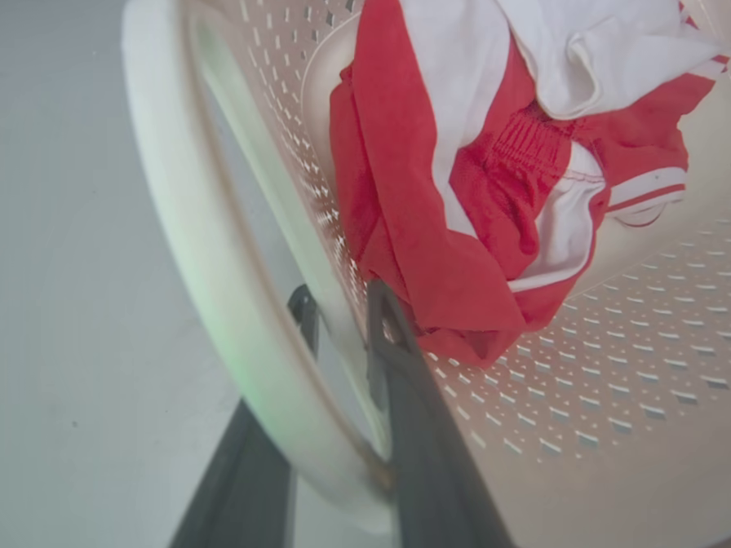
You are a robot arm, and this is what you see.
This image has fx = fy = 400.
What's nearer the camera in this picture, point <617, 19> or point <113, 41>?
Point <617, 19>, by the look of it.
what is distance of point <579, 77> to the camera
(in cm)
Maybe 17.5 cm.
Which has the larger distance to the camera, point <29, 127> or point <499, 320>?
Point <29, 127> is further.
